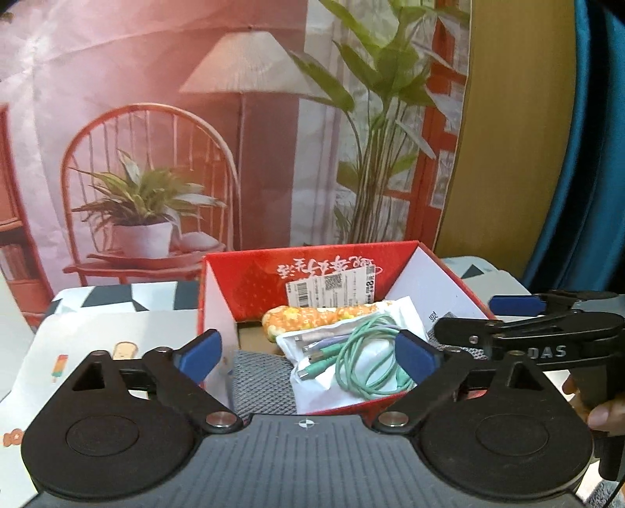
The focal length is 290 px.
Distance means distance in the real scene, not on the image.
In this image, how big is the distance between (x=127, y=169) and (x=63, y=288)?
1.275 ft

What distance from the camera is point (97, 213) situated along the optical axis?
509mm

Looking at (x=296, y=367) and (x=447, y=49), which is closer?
(x=296, y=367)

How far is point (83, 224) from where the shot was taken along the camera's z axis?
0.511m

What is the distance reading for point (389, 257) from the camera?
0.413 meters

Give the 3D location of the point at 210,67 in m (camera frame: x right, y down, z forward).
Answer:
(-0.176, -0.356, 0.421)

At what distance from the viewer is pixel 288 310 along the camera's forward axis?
34.7 centimetres

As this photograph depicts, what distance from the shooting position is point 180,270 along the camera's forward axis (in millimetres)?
633

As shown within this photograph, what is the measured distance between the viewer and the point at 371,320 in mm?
279

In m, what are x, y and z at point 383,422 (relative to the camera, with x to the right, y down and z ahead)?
(0.018, 0.037, 0.059)

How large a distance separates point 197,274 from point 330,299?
368mm

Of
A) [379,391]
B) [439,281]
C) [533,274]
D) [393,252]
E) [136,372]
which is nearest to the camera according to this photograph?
[136,372]

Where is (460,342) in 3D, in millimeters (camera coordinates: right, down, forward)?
(100, 52, 167)

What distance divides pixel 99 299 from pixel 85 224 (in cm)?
20.6

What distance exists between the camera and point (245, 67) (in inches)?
17.21

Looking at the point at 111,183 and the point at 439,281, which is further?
the point at 111,183

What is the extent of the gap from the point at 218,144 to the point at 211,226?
17.7 centimetres

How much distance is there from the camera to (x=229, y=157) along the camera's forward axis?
529 mm

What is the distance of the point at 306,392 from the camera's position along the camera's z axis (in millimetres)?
235

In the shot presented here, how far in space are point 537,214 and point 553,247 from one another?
96 millimetres

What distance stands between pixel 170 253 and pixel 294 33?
526 millimetres

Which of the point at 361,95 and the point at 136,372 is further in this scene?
the point at 361,95

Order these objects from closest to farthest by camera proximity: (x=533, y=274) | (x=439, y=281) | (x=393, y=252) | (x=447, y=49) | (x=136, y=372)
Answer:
(x=136, y=372) < (x=439, y=281) < (x=393, y=252) < (x=447, y=49) < (x=533, y=274)
